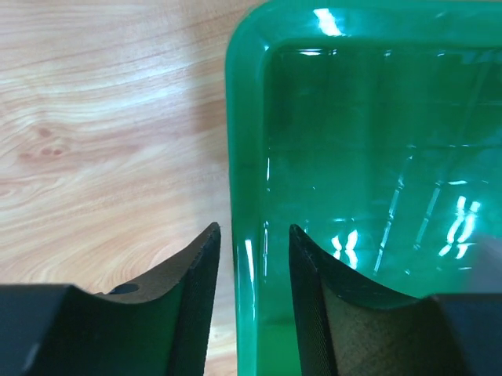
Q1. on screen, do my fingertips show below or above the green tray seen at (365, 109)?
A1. below

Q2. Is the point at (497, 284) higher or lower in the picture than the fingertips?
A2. lower

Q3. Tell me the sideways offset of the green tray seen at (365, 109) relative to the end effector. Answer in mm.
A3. right by 58 mm

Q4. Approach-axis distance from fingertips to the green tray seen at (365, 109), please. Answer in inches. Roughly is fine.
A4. 2 in

